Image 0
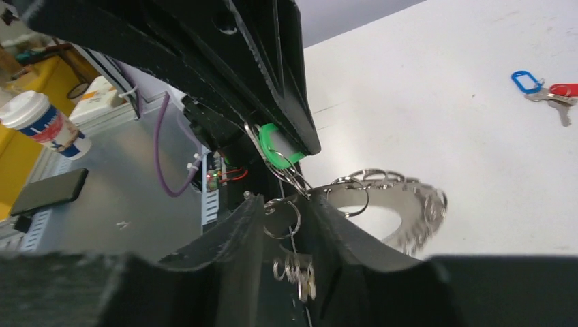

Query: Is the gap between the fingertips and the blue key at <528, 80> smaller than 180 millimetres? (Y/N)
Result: N
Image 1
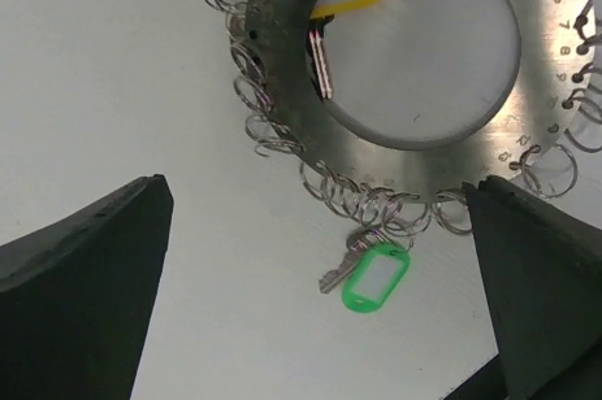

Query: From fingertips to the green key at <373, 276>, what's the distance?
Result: My estimate: 151 millimetres.
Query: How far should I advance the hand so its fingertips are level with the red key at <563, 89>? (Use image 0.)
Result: I'd say 237 millimetres.
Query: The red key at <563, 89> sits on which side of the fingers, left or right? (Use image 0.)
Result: Right, no doubt.
